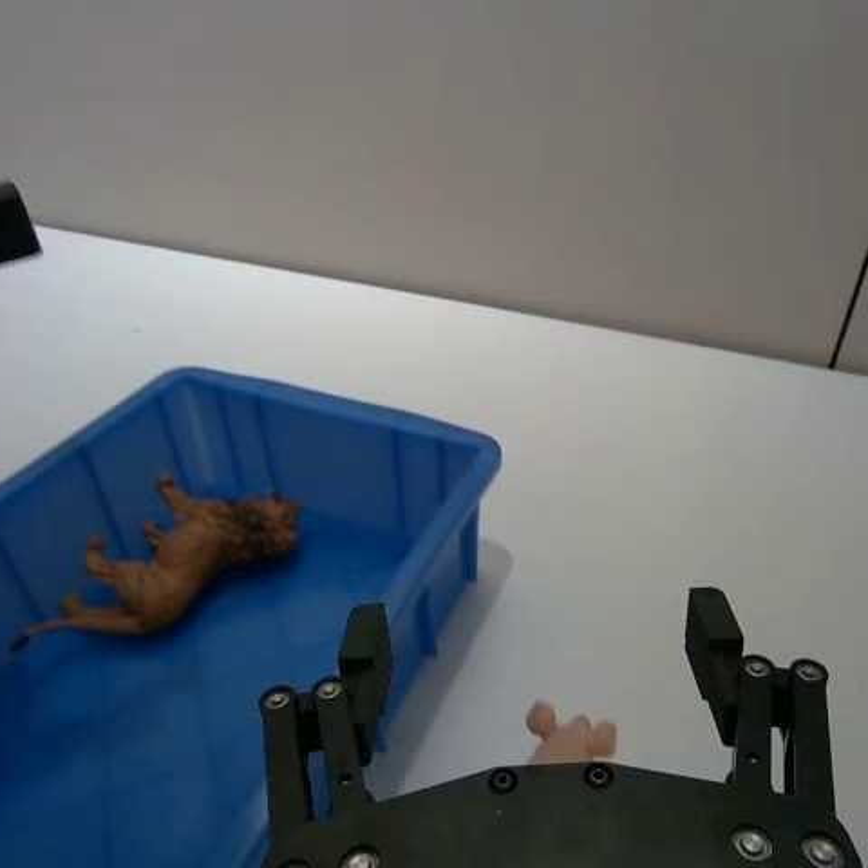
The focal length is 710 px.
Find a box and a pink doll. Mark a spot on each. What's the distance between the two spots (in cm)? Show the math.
Box: pixel (331, 404), depth ≈ 33.7 cm
Pink doll: pixel (570, 733), depth ≈ 23.6 cm
Gap across the image ≈ 15.5 cm
Depth gap = 33.7 - 23.6 = 10.1 cm
Straight-line distance = √(gap across the image² + depth gap²) = √(15.5² + 10.1²) = 18.5 cm
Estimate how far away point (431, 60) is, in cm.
49.9
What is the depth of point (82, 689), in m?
0.282
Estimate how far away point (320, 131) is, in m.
0.553
